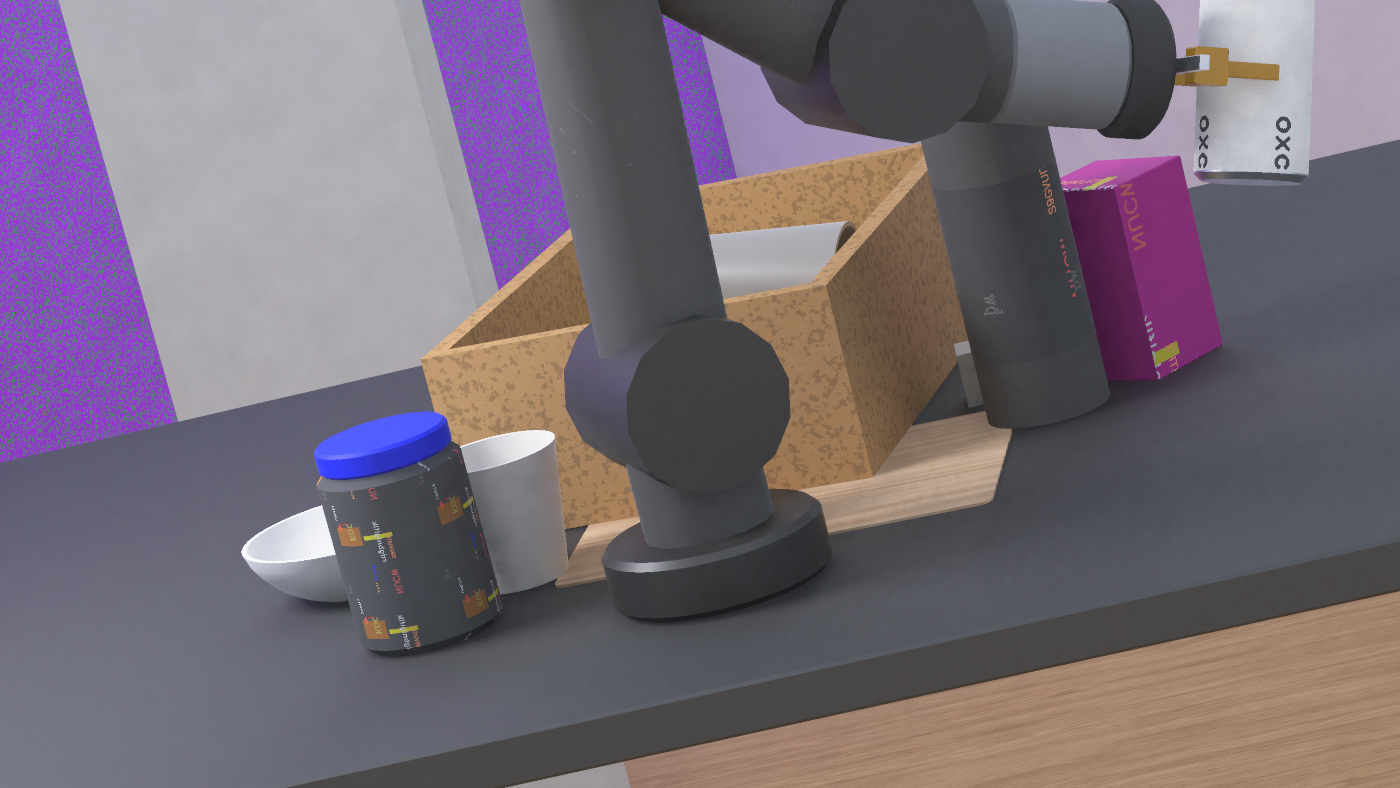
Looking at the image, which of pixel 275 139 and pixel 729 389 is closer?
pixel 729 389

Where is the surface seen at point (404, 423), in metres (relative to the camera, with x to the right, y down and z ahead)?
(-0.168, 0.017, 2.484)

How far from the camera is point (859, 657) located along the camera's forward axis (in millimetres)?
2257

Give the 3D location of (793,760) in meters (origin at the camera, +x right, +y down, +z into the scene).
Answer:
(0.101, 0.396, 4.711)

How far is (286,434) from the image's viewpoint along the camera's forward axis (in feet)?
10.21

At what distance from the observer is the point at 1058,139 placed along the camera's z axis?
5.86 metres

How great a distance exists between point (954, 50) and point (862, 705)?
383 mm

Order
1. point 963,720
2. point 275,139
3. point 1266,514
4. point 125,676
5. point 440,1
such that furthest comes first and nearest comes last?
point 440,1 → point 963,720 → point 275,139 → point 125,676 → point 1266,514

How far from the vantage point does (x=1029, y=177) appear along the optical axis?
2580 millimetres

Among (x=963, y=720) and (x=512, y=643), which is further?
(x=963, y=720)

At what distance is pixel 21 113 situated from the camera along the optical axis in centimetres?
525.9

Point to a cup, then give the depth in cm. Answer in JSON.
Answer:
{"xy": [519, 506], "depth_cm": 252.1}

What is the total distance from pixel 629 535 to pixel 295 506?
1.596 feet

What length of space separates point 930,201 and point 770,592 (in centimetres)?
50.2

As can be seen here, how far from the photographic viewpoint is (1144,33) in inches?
96.80

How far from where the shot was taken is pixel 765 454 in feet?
7.84

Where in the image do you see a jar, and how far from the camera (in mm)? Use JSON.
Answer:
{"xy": [407, 534], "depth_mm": 2446}

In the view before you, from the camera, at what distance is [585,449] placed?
2.63 metres

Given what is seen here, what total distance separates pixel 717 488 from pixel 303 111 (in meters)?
1.93
